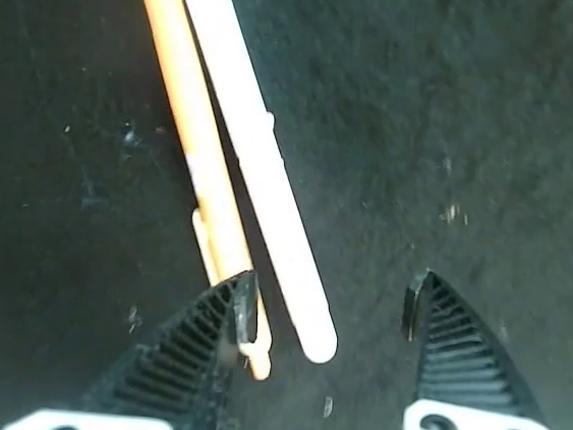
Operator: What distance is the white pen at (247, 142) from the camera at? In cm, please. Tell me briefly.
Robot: Close to 14 cm.
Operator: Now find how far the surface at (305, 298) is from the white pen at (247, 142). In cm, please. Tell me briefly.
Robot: Roughly 5 cm.
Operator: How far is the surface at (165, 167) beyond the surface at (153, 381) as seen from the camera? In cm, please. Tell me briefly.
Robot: Approximately 6 cm.
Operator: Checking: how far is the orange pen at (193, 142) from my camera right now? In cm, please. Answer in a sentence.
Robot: I'd say 14 cm.
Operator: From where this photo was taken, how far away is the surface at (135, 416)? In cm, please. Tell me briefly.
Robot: Roughly 8 cm from the viewpoint.
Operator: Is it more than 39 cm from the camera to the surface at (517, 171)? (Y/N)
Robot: N
